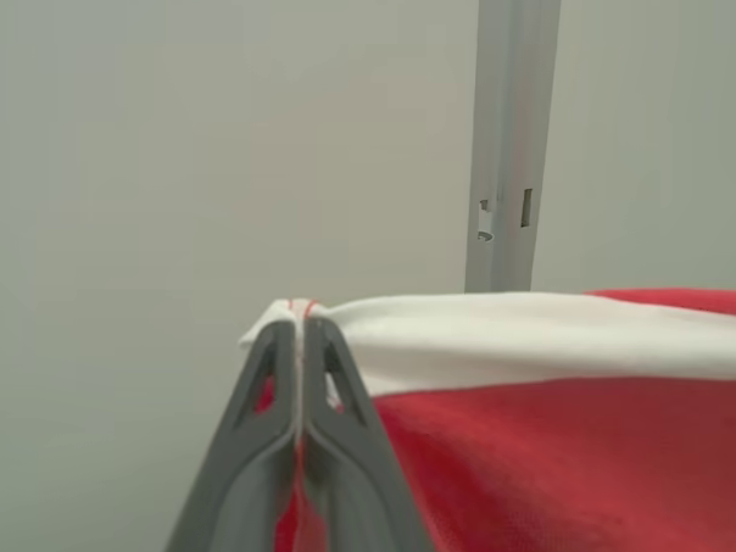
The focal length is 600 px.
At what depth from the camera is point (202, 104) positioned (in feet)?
1.22

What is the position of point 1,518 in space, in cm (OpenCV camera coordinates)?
(-27.8, 18.6, 40.5)

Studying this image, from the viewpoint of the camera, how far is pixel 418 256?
1.593 feet

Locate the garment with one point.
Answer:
(647, 473)

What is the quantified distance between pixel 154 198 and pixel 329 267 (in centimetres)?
14.1

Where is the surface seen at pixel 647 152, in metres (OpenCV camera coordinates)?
(0.233, -0.104, 0.550)

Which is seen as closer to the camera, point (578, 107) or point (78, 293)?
point (78, 293)

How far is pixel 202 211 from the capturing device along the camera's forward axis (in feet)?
1.30

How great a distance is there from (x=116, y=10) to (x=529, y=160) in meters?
0.33

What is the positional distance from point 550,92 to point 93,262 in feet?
1.21

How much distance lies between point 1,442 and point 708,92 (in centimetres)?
63.8

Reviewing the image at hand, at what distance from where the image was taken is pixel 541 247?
534 millimetres

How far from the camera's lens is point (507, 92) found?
0.48 metres

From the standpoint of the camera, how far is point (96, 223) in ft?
1.20

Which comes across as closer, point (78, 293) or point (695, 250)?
point (78, 293)

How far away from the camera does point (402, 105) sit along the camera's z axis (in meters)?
0.43

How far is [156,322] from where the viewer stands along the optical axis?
0.41m

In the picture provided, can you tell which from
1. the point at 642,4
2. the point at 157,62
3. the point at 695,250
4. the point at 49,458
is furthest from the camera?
the point at 695,250
